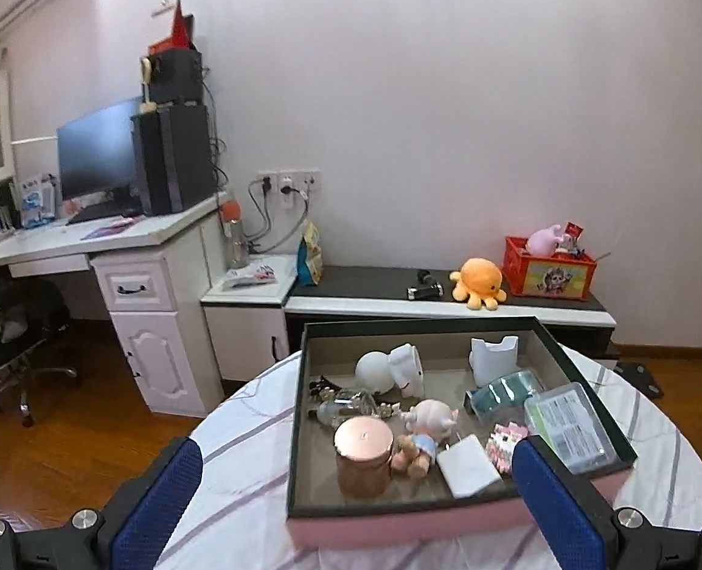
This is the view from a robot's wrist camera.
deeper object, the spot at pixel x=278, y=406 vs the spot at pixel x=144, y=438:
The spot at pixel x=144, y=438
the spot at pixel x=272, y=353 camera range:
1.29 meters
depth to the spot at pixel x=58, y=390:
1.36 meters
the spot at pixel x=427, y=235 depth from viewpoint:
1.45 meters
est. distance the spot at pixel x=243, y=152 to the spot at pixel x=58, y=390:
1.42 meters
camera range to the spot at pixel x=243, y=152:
1.38 meters
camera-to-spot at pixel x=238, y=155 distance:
1.38 meters
